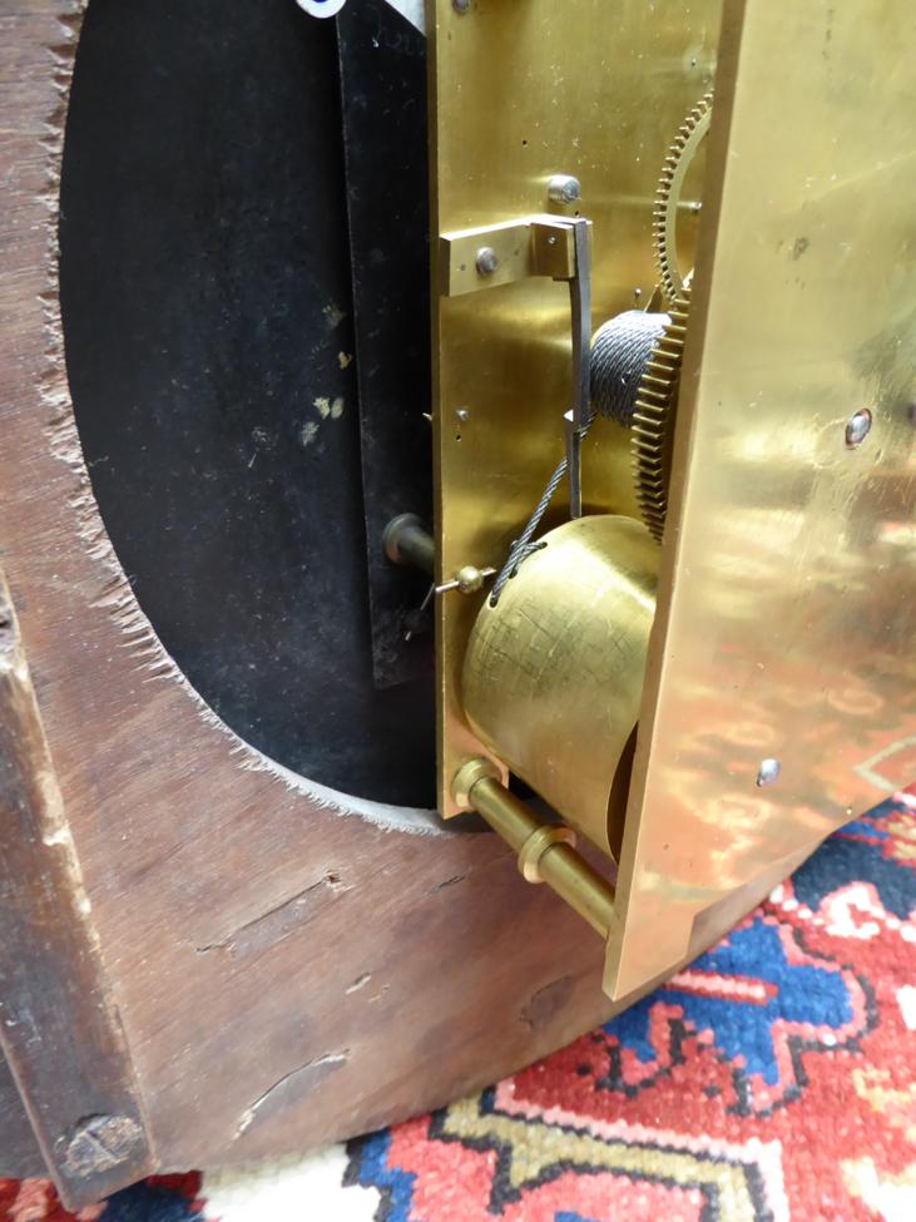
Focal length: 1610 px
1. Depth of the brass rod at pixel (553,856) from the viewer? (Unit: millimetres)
313 millimetres.
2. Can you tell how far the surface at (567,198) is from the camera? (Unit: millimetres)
294 millimetres.
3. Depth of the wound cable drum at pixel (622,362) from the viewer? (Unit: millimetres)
296 millimetres.
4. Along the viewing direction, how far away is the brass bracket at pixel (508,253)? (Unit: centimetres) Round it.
29 centimetres.
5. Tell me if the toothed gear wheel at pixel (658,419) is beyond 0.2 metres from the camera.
Yes.
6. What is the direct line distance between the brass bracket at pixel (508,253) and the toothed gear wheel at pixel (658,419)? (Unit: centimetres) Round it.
4 centimetres.
